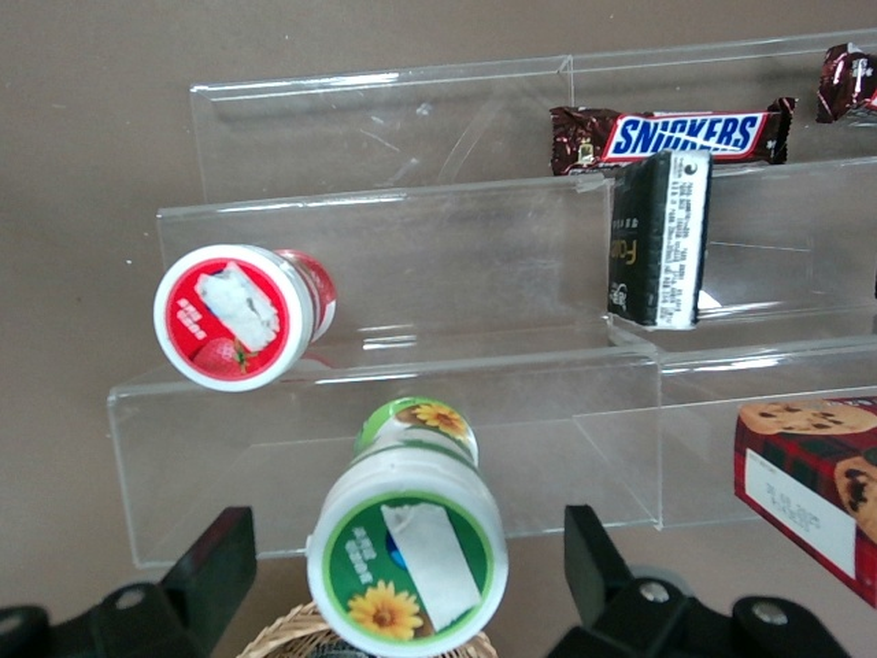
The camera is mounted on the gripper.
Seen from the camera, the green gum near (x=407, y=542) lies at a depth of 14.1 cm.
